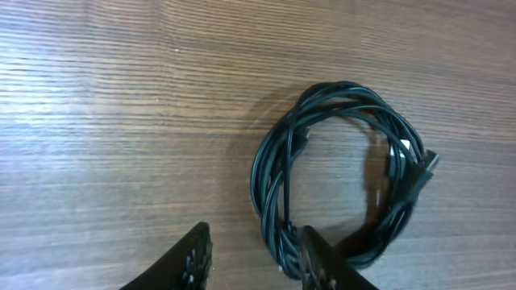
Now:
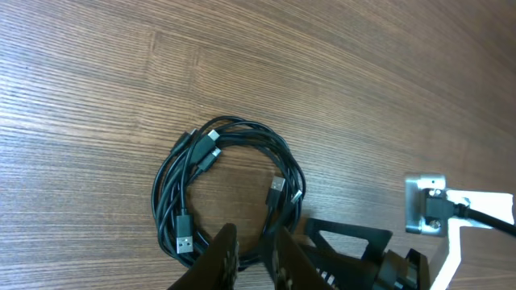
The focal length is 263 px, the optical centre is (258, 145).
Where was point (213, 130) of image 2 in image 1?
moved
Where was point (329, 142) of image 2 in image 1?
[380, 80]
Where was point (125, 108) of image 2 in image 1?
[67, 67]
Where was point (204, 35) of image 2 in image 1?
out of view
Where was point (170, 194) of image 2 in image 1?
moved
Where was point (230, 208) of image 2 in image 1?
[239, 189]
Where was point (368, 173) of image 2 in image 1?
[446, 121]
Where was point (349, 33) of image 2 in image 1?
out of view
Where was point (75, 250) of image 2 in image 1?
[36, 260]
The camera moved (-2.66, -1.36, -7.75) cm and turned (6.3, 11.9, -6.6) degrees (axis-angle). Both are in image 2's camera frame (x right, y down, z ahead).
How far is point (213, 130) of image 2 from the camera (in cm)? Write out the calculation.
Match in image 1: it moved, so can't triangulate
Depth by eye ≈ 22.3 cm
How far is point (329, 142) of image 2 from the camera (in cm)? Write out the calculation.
Match in image 1: (380, 80)
Lens distortion: small
Without the rotation = (380, 80) rotated by (-6.3, -11.9, 6.6) degrees = (322, 124)
Shift in y = 124 - 142 = -18 px
Pixels from centre = 124 - 145 = -21 px
Depth = (focal length × move down - pixels from centre × move ahead) / shift = (263 × (-1.36) - (-21) × (-7.75)) / (-18) = (-357.68 - 162.75) / (-18) = -520.43 / (-18) = 28.9 cm
